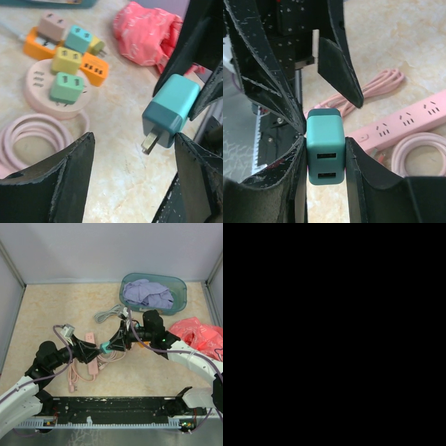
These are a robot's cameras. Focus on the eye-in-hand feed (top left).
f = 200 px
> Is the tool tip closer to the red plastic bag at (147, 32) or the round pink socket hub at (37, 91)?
Of the red plastic bag at (147, 32) and the round pink socket hub at (37, 91), the one the claw is nearest to is the round pink socket hub.
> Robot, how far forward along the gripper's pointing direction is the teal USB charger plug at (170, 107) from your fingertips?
For the fingertips to be even with the teal USB charger plug at (170, 107), the arm must advance 9 mm.
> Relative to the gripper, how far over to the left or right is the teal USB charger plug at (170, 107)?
Laterally, the teal USB charger plug at (170, 107) lies away from the gripper tips by 25 mm to the right.
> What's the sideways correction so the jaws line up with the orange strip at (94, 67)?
The side-to-side move that centers the gripper on the orange strip at (94, 67) is 80 mm to the left.
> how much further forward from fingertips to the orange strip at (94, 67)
Moving straight along its axis, the tool tip reaches the level of the orange strip at (94, 67) after 245 mm.
